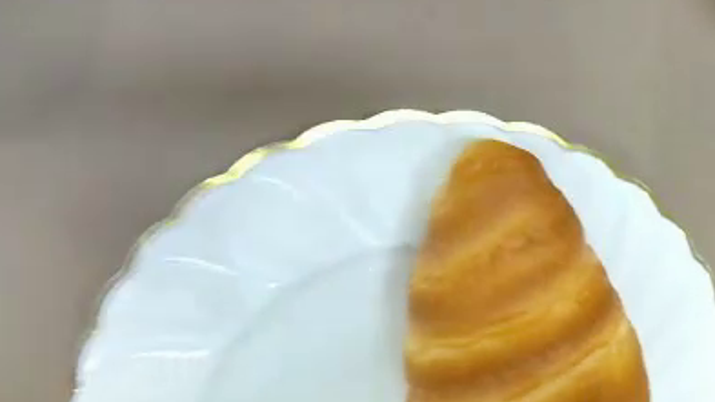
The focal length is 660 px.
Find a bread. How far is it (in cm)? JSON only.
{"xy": [524, 355], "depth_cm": 16.1}
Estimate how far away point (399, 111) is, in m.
0.174
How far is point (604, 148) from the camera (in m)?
0.199
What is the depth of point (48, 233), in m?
0.179
